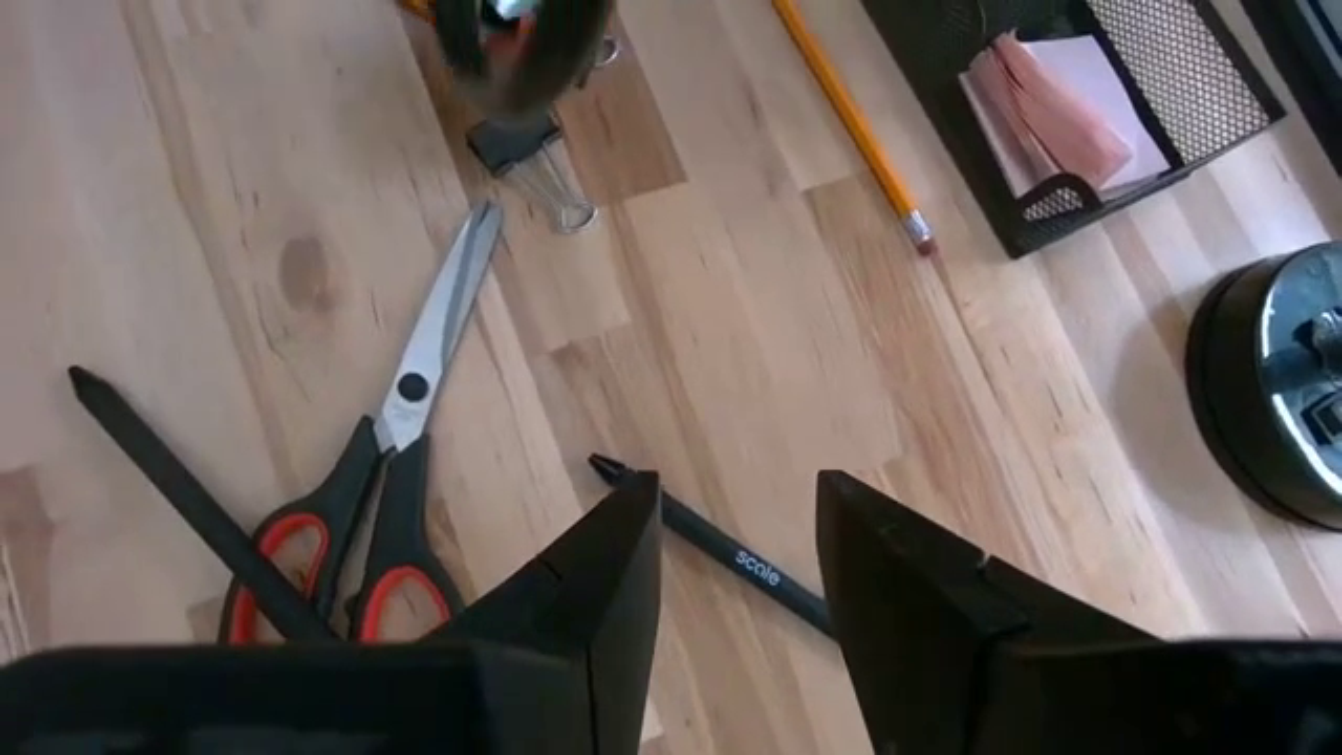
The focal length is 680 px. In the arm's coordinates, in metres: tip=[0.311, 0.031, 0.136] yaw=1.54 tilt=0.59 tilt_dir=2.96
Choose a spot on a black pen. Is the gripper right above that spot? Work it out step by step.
Black pen: pixel (724, 548)
Going straight down, the gripper lands at: (673, 517)
Gap right in the image ≈ 0.018 m
Gap up in the image ≈ -0.011 m
Image right, in the arm's axes = (cos(yaw), sin(yaw)) = (cos(1.54), sin(1.54)) = (0.031, 1.000)
Image up, in the arm's axes = (-sin(yaw), cos(yaw)) = (-1.000, 0.031)
Move = gap right × image right + gap up × image up = 0.018 × (0.031, 1.000) + (-0.011) × (-1.000, 0.031) = (0.012, 0.018) m
Goal = tip + move = (0.311, 0.031) + (0.012, 0.018) = (0.323, 0.049) m
Length of the move = √(0.012² + 0.018²) = 0.022 m
Lined up (within 0.02 m)? 0.022 ≥ 0.02, so no
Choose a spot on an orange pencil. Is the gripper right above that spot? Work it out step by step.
Orange pencil: pixel (860, 128)
Going straight down, the gripper lands at: (673, 517)
Gap right in the image ≈ 0.080 m
Gap up in the image ≈ 0.167 m
Image right, in the arm's axes = (cos(yaw), sin(yaw)) = (cos(1.54), sin(1.54)) = (0.031, 1.000)
Image up, in the arm's axes = (-sin(yaw), cos(yaw)) = (-1.000, 0.031)
Move = gap right × image right + gap up × image up = 0.080 × (0.031, 1.000) + 0.167 × (-1.000, 0.031) = (-0.165, 0.085) m
Goal = tip + move = (0.311, 0.031) + (-0.165, 0.085) = (0.146, 0.116) m
Length of the move = √((-0.165)² + 0.085²) = 0.186 m
Lined up (within 0.02 m)? 0.186 ≥ 0.02, so no
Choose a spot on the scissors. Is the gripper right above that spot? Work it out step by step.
Scissors: pixel (388, 441)
Going straight down, the gripper lands at: (673, 517)
Gap right in the image ≈ -0.103 m
Gap up in the image ≈ 0.025 m
Image right, in the arm's axes = (cos(yaw), sin(yaw)) = (cos(1.54), sin(1.54)) = (0.031, 1.000)
Image up, in the arm's axes = (-sin(yaw), cos(yaw)) = (-1.000, 0.031)
Move = gap right × image right + gap up × image up = -0.103 × (0.031, 1.000) + 0.025 × (-1.000, 0.031) = (-0.028, -0.102) m
Goal = tip + move = (0.311, 0.031) + (-0.028, -0.102) = (0.283, -0.071) m
Length of the move = √((-0.028)² + (-0.102)²) = 0.106 m
Lined up (within 0.02 m)? 0.106 ≥ 0.02, so no
